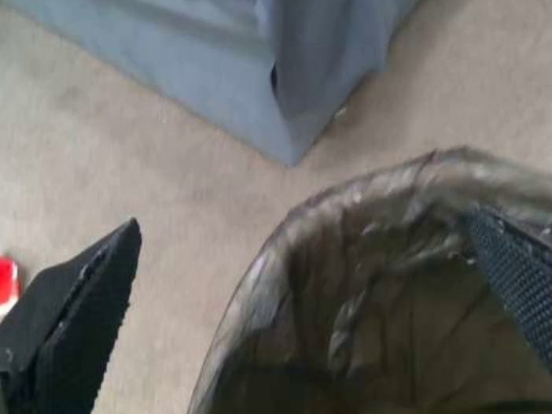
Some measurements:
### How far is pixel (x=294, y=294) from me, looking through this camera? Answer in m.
0.222 meters

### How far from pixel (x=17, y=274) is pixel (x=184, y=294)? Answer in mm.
267 millimeters

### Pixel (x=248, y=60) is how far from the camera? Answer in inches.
20.0 inches

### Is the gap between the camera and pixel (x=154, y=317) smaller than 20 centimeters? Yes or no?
No

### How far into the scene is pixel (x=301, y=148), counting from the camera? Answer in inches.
23.3 inches

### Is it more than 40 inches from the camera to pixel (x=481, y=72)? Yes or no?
No

